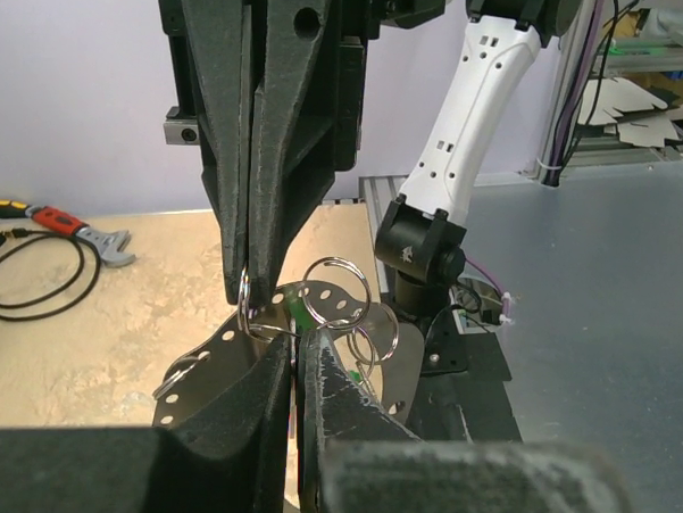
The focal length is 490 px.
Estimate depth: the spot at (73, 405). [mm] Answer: The z-distance from the camera to the spot at (73, 405) is 512 mm.
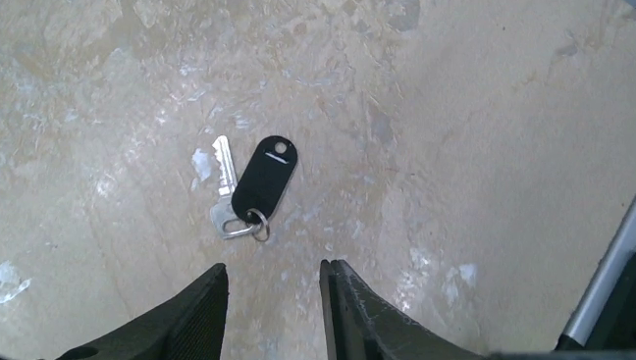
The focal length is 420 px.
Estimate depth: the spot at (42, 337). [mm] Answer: The z-distance from the camera to the spot at (42, 337) is 186 mm.
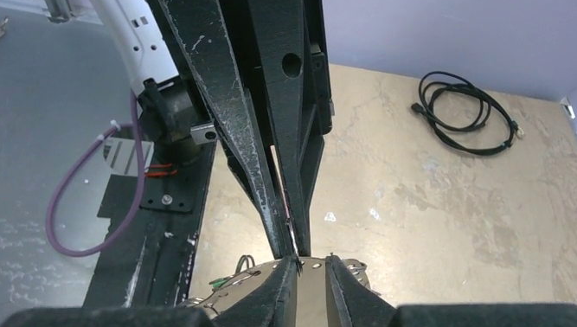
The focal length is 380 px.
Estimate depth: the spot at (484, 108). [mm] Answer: The z-distance from the camera to the spot at (484, 108) is 729 mm.
